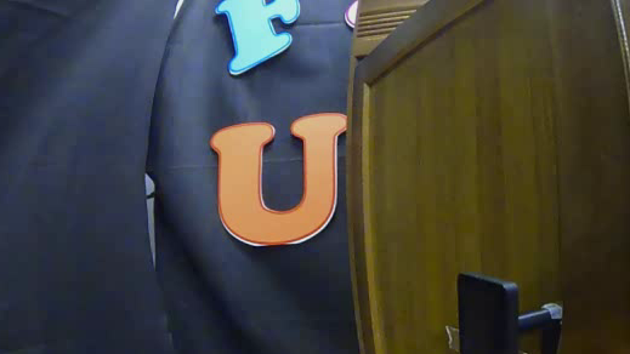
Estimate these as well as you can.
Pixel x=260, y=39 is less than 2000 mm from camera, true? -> Yes.
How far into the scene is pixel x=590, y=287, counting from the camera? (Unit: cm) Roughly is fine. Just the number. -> 11
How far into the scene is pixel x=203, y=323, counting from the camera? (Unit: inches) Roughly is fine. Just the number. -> 32
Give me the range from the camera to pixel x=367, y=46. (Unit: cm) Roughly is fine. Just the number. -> 34
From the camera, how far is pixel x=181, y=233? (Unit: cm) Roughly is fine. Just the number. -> 84
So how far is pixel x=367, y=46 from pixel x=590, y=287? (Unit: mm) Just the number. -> 299
